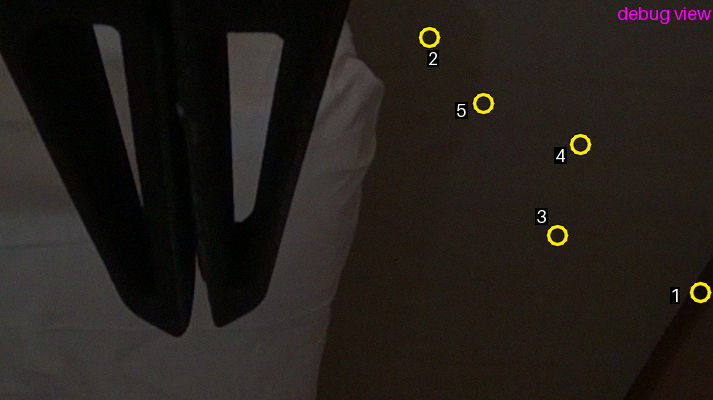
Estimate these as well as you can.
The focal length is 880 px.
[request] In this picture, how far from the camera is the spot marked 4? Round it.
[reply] Its depth is about 124 cm.
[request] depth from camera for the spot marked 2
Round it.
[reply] Depth: 112 cm.
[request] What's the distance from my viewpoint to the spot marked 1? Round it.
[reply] 143 cm, roughly.
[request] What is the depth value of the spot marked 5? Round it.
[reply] It's about 119 cm away.
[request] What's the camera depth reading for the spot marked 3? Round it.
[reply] It's roughly 135 cm from the lens.
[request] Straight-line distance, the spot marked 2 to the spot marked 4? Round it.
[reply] Just about 28 cm.
